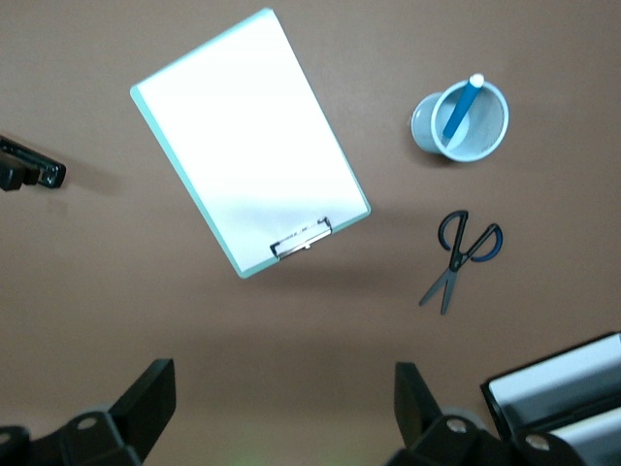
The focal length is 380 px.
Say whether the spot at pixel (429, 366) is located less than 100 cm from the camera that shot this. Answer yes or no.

Yes

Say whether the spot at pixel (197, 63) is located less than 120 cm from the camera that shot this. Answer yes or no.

Yes

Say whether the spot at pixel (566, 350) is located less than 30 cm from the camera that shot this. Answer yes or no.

No

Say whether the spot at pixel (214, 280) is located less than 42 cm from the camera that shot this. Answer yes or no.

No

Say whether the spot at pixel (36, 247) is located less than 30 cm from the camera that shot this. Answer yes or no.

No

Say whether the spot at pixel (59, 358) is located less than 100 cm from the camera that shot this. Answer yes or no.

Yes

